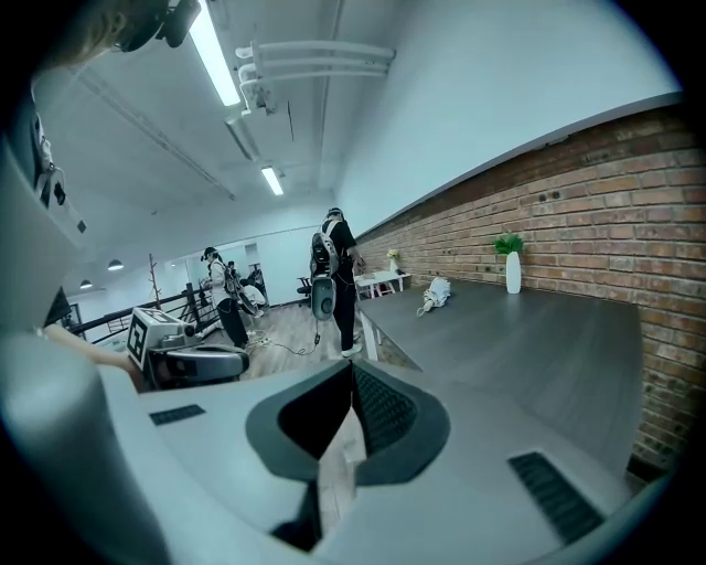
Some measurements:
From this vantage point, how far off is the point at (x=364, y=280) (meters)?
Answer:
Roughly 1.96 meters
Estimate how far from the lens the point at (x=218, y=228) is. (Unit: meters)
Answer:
Roughly 4.02 meters
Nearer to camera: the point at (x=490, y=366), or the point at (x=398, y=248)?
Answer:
The point at (x=490, y=366)
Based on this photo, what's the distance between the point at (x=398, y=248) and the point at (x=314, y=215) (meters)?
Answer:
Roughly 3.29 meters
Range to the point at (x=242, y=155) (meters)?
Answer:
Roughly 2.50 meters
